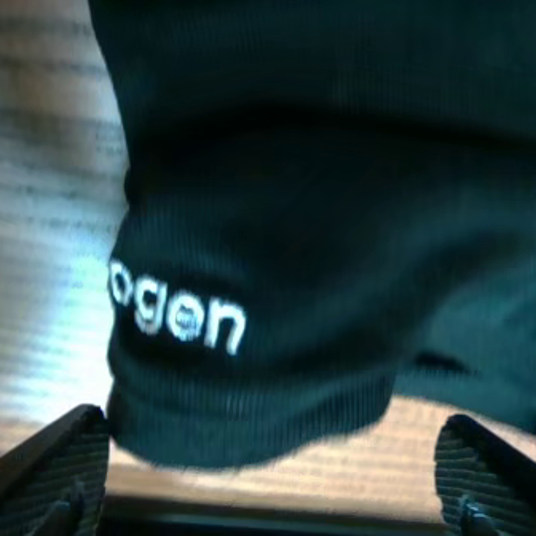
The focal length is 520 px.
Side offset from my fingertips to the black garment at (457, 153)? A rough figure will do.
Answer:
I'd say 0.03m right.
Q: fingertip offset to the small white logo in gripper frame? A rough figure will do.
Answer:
The fingertips need to go 0.01m left, 0.03m up and 0.01m back.
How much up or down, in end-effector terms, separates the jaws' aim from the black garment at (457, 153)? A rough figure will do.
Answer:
Should be 0.05m up.
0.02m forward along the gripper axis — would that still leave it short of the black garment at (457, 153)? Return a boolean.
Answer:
false
